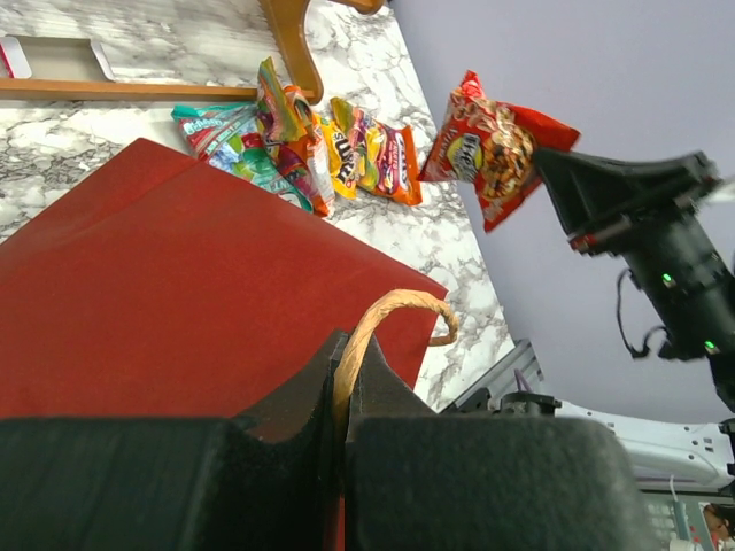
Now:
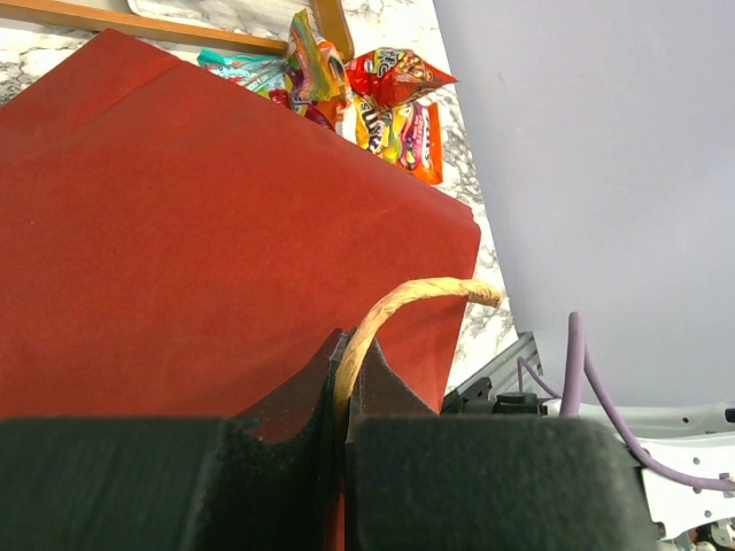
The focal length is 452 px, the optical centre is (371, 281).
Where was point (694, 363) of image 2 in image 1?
hidden
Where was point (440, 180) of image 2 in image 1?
[420, 200]
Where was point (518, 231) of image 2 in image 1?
[504, 241]
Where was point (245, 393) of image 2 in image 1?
hidden
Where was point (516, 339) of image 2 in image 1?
[512, 347]
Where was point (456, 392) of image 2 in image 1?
[454, 404]
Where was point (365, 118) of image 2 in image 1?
[339, 147]
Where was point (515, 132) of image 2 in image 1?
hidden
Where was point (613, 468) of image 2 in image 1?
on the gripper
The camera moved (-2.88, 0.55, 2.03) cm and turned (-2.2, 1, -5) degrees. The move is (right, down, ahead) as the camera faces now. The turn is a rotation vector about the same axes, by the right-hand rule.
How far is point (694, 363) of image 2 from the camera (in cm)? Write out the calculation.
In image 1: hidden, so can't triangulate
Estimated depth ≈ 72.4 cm
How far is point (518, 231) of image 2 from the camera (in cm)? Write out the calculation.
In image 1: (504, 241)
Lens distortion: small
With the camera's turn undone = (504, 241) rotated by (2.2, -1, 5) degrees = (500, 235)
Disparity in x = 500 - 518 = -18 px
Pixels from centre = 500 - 371 = 129 px
Depth = (focal length * move right - pixels from centre * move ahead) / disparity = (452 * (-2.88) - 129 * 2.03) / (-18) = (-1301.76 - 261.87) / (-18) = -1563.63 / (-18) = 86.9 cm
